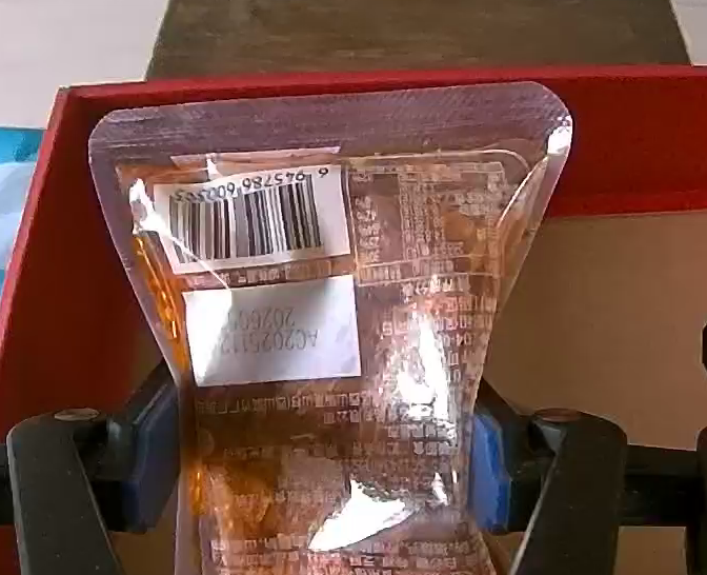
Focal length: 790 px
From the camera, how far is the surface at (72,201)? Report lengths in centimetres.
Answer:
Looking through the camera, the surface at (72,201) is about 23.9 centimetres away.
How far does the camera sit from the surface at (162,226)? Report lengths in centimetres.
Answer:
The z-distance from the camera to the surface at (162,226) is 13.2 centimetres.
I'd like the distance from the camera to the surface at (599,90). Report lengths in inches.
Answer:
The surface at (599,90) appears at a camera distance of 9.7 inches.
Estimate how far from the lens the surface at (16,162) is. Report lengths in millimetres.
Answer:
Seen from the camera, the surface at (16,162) lies at a depth of 314 millimetres.
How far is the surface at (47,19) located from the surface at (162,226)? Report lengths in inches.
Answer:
Straight-line distance, the surface at (47,19) to the surface at (162,226): 28.1 inches.
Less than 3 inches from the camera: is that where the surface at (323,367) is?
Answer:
No.
